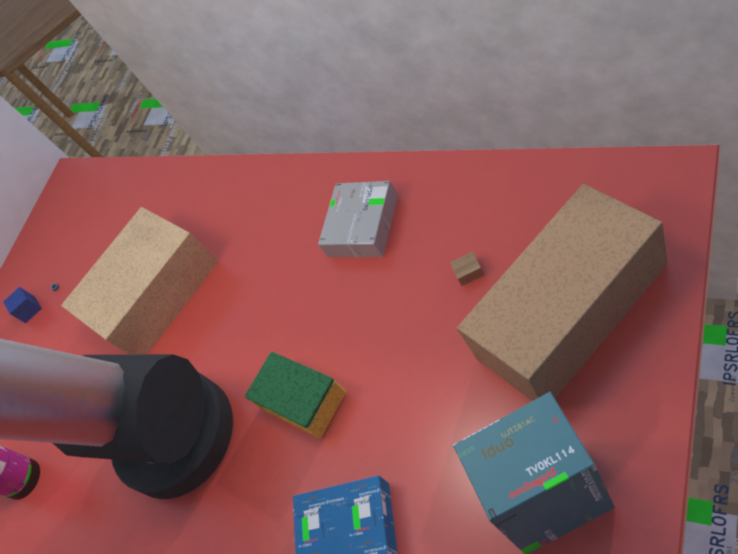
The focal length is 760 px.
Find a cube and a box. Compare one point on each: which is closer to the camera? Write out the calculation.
Cube: pixel (22, 305), depth ≈ 101.3 cm
Box: pixel (533, 475), depth ≈ 54.7 cm
Depths: 54.7 < 101.3
Closer: box
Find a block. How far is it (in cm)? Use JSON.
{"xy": [467, 268], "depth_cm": 78.7}
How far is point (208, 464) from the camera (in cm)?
78.4
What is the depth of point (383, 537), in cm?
66.7
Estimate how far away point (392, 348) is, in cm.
79.3
